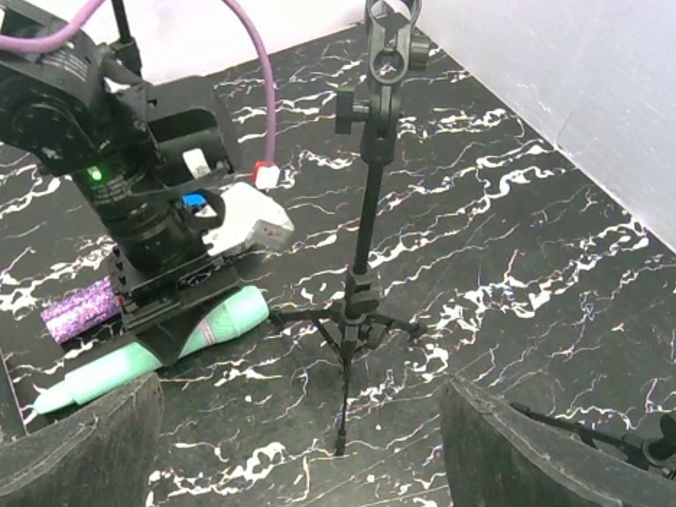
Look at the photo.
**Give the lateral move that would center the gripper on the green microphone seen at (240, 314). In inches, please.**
2.4 in to the left

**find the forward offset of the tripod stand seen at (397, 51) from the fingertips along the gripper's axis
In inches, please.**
8.3 in

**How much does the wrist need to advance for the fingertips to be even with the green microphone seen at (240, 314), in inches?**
10.7 in

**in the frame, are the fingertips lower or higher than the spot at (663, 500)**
higher

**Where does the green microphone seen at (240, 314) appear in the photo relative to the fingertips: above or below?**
above

